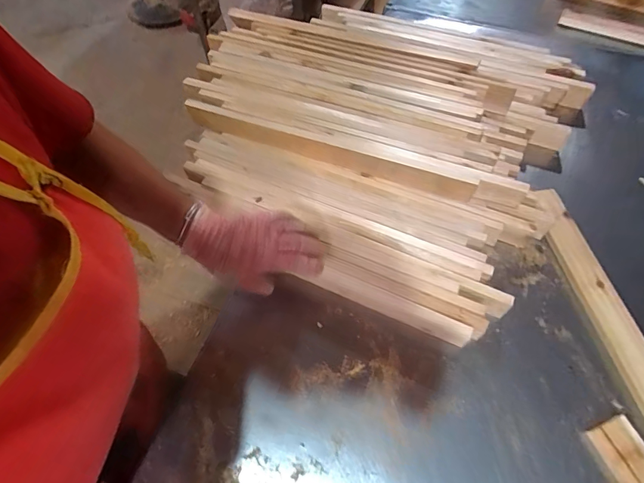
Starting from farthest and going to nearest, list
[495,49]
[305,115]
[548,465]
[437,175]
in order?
[495,49] > [305,115] > [437,175] > [548,465]

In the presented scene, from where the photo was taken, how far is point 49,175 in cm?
24.4

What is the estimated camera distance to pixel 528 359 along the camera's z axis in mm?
528

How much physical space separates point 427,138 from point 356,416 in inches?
16.69

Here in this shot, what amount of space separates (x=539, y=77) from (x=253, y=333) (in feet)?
2.366

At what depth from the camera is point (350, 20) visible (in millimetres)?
869

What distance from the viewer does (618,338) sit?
1.730 ft

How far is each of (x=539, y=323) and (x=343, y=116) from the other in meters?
0.439

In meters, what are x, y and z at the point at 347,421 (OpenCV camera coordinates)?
(0.033, 0.232, 0.496)

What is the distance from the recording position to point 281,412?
50.0cm

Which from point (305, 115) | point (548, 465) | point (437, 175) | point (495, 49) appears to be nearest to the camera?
point (548, 465)

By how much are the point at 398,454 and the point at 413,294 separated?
0.662 ft

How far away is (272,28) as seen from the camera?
78.0 centimetres

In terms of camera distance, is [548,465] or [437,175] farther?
[437,175]

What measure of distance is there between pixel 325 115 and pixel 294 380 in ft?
1.376

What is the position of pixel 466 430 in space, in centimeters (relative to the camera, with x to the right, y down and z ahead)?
(18.5, 24.2, 49.2)

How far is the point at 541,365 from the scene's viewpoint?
52.2 centimetres

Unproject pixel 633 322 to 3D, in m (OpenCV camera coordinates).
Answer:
(0.435, 0.113, 0.537)

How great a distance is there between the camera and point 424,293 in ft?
1.716

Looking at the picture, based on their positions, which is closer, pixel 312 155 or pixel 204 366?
pixel 204 366

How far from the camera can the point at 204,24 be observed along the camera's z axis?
205.4 centimetres

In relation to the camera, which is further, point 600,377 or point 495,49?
point 495,49

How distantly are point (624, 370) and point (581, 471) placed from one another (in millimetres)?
147
